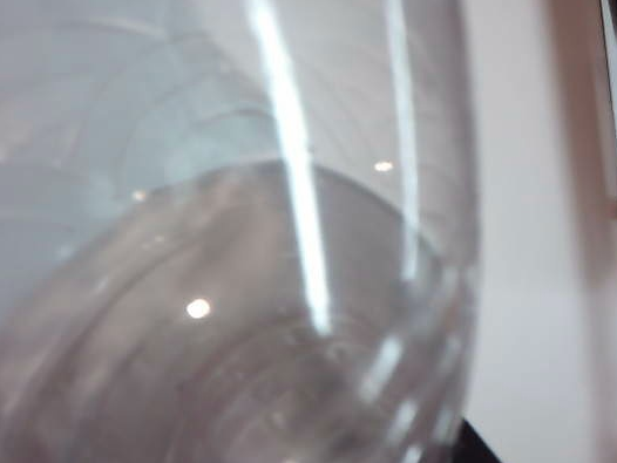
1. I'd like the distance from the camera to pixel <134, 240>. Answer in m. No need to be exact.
0.21 m
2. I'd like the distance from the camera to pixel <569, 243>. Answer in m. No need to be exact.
0.46 m
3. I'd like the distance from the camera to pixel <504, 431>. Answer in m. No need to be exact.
0.41 m
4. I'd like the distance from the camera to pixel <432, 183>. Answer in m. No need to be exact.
0.32 m
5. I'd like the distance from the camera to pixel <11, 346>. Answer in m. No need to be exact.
0.18 m
